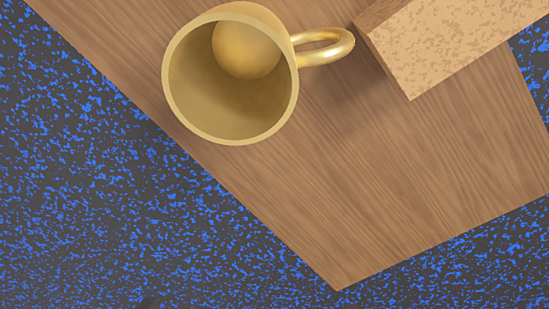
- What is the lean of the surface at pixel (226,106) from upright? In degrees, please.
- 3°
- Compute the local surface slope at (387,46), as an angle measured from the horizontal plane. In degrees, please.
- 0°
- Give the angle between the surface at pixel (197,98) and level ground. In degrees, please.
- 88°
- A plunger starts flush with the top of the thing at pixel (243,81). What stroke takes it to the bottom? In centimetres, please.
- 10 cm
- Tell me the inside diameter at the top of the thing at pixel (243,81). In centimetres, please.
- 7 cm
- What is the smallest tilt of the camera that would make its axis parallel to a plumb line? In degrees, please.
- 31°
